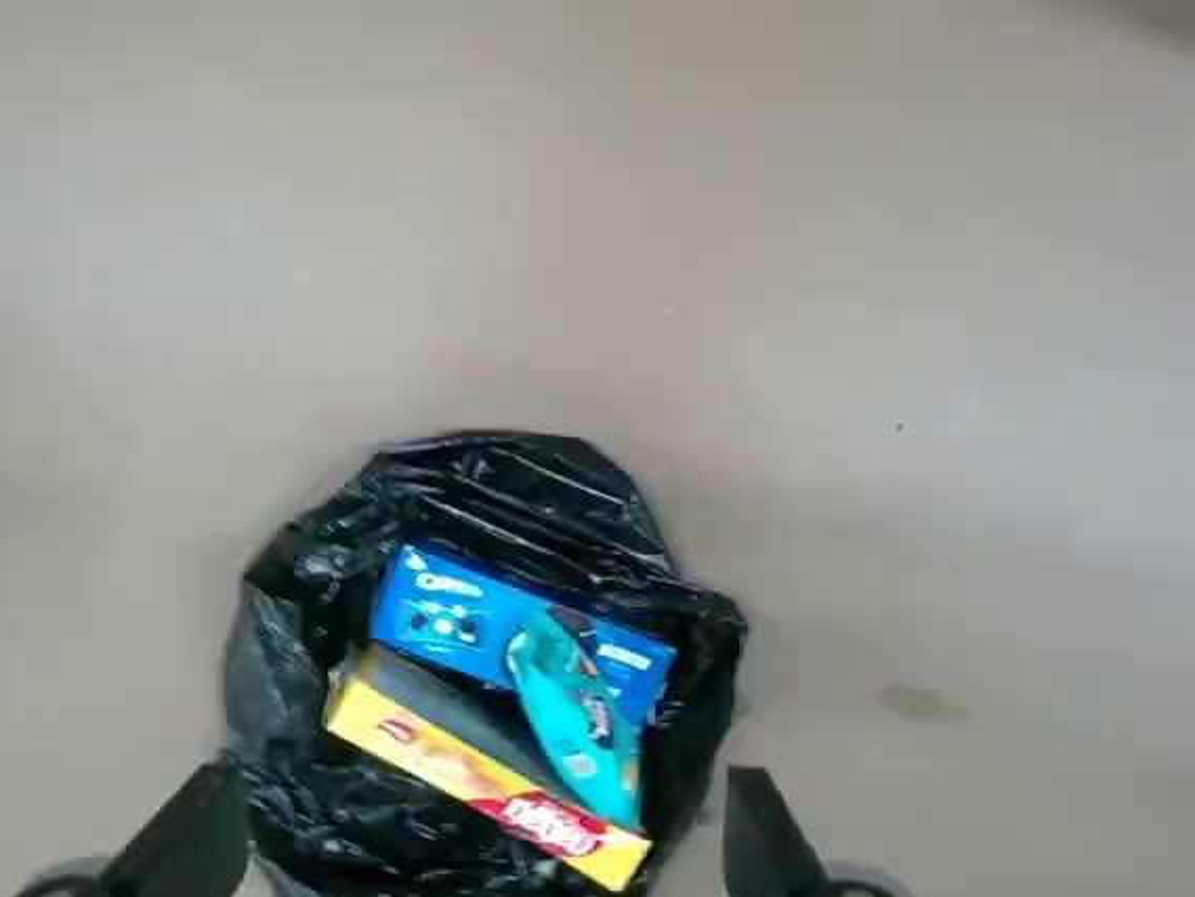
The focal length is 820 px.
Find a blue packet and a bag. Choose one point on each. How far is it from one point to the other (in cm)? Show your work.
Blue packet: pixel (456, 614), depth ≈ 49.0 cm
Bag: pixel (309, 631), depth ≈ 49.3 cm
Gap in the image plane ≈ 9.0 cm
Depth gap = 49.3 − 49.0 = 0.3 cm
Total distance = √(gap in the image plane² + depth gap²) = √(9.0² + 0.3²) = 9.0 cm
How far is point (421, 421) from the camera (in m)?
0.524
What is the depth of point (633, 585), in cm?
50.2
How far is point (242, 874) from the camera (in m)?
0.158
